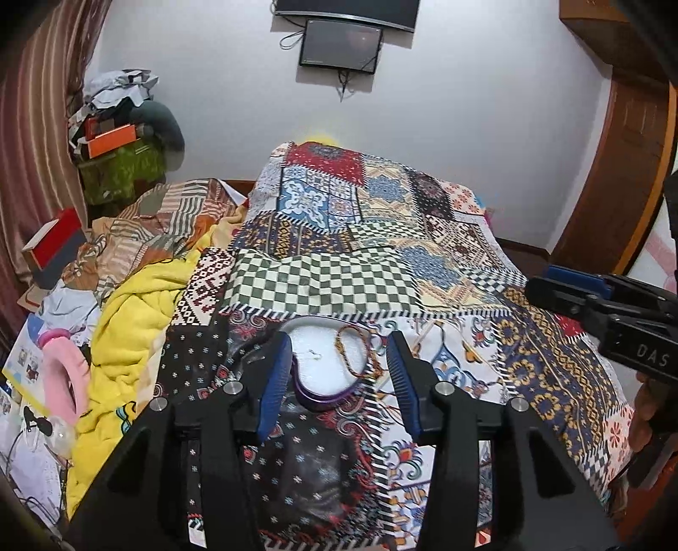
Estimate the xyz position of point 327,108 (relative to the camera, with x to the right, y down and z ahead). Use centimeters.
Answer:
(-6.7, -90.8, 123.4)

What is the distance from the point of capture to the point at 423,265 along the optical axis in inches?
16.54

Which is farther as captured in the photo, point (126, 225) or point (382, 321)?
point (126, 225)

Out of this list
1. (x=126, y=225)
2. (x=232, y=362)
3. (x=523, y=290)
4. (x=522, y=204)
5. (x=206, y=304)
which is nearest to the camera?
(x=232, y=362)

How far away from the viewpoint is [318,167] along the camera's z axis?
2.221 ft

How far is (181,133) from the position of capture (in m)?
1.218

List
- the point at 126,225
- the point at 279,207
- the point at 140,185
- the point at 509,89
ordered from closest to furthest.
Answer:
the point at 279,207
the point at 126,225
the point at 140,185
the point at 509,89

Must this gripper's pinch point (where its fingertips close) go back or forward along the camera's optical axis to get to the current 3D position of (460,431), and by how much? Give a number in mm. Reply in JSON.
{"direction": "back", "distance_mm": 73}

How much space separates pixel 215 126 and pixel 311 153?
97.7 cm

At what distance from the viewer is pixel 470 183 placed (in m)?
1.532

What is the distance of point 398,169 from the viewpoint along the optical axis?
2.589ft

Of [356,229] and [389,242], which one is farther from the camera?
[356,229]

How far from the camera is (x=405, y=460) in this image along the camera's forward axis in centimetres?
19.2

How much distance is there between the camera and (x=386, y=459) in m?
0.192

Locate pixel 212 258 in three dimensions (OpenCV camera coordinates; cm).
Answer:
(-19.7, -2.2, 37.0)

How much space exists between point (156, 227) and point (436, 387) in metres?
0.944

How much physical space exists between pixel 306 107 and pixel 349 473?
1518 mm

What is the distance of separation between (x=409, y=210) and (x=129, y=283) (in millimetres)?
676

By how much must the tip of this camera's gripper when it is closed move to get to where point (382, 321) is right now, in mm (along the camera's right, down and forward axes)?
(53, 25, 181)

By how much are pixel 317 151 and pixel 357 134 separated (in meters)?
0.772

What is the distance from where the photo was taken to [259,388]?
3.10 inches

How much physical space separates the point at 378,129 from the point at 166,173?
4.587 ft

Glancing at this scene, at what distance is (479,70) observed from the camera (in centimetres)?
101.6

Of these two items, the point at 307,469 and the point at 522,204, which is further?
the point at 522,204

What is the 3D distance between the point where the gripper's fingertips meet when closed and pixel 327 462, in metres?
0.138

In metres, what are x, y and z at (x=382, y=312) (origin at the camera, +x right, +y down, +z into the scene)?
(0.053, 0.049, 0.317)

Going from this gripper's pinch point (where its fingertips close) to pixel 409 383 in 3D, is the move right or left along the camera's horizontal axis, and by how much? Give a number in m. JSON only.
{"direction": "right", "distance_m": 0.025}
